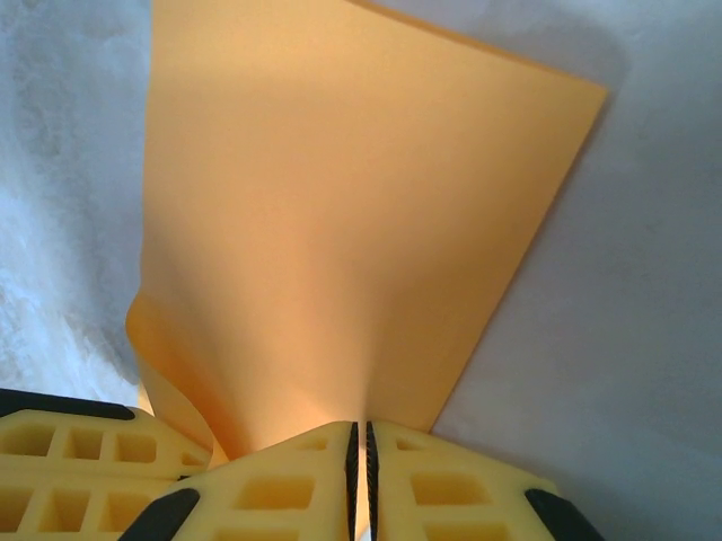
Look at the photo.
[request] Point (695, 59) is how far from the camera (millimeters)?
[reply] Somewhere near 48 millimeters.
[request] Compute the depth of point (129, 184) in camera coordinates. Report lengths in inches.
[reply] The camera is 5.0 inches from point (129, 184).
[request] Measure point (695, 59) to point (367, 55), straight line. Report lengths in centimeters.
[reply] Estimated: 4.3 centimeters.
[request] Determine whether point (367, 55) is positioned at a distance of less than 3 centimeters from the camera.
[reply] No.
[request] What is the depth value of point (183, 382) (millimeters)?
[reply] Roughly 142 millimeters.
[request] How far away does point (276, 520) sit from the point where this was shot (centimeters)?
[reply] It's 5.8 centimeters away.
